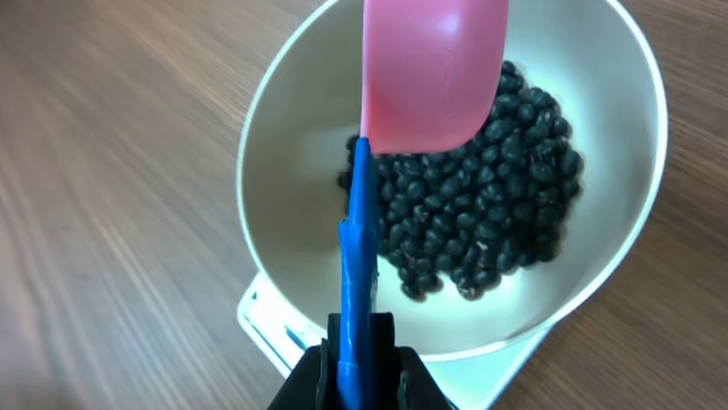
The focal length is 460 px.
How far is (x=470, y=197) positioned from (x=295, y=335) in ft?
0.447

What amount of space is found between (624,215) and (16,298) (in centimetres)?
50.7

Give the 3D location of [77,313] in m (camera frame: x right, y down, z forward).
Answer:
(-0.243, 0.093, 0.390)

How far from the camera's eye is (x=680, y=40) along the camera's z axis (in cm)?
24.1

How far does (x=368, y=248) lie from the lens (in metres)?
0.092

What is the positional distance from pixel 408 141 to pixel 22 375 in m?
0.447

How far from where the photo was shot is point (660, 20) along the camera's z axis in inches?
9.75

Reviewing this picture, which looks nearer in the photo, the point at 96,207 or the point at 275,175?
the point at 275,175

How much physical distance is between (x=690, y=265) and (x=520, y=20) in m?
0.139

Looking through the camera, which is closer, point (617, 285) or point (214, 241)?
point (617, 285)

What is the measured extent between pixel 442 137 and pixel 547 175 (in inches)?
3.68

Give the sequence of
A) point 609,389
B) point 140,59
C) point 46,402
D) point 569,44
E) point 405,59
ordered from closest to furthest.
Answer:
1. point 405,59
2. point 569,44
3. point 609,389
4. point 46,402
5. point 140,59

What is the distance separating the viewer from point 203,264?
0.343 meters

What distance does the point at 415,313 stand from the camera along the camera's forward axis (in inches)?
8.39

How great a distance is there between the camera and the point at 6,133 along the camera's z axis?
0.516 m

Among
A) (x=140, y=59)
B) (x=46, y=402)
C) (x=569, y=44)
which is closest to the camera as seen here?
(x=569, y=44)

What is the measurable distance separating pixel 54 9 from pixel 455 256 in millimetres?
583

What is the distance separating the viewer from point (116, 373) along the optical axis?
354 mm

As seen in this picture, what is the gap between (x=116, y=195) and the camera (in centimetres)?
40.6

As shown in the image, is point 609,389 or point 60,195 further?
point 60,195

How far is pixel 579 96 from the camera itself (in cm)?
20.4

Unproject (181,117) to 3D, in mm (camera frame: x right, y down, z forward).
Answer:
(-156, -75, 394)

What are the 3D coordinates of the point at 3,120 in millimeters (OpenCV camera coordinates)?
(-416, -98, 526)
